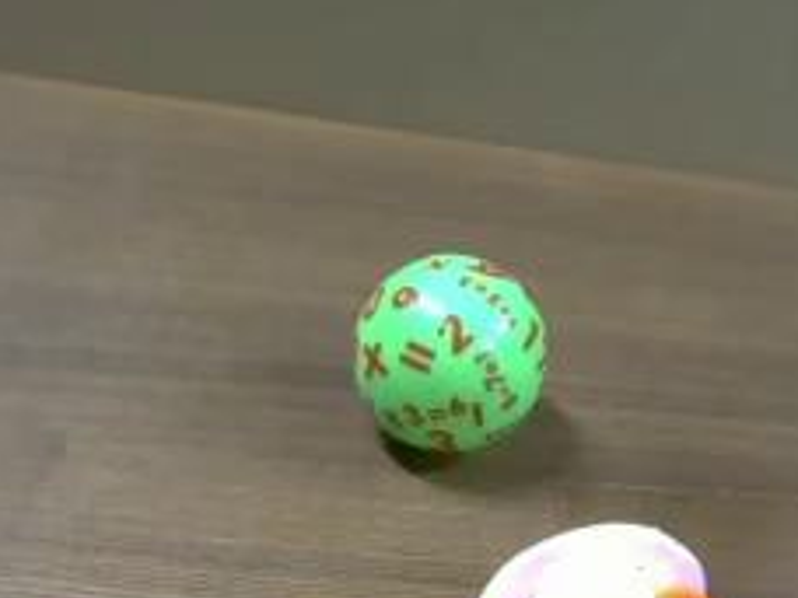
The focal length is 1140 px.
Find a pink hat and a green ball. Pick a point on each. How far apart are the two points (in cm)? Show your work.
Pink hat: pixel (617, 540), depth ≈ 29.6 cm
Green ball: pixel (453, 337), depth ≈ 35.2 cm
Gap across the image ≈ 6.9 cm
Depth gap = 35.2 - 29.6 = 5.6 cm
Total distance = sqrt(gap across the image^2 + depth gap^2) = sqrt(6.9^2 + 5.6^2) = 8.9 cm
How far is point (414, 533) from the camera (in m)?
0.350
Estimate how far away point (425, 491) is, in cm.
36.7
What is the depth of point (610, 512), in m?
0.377
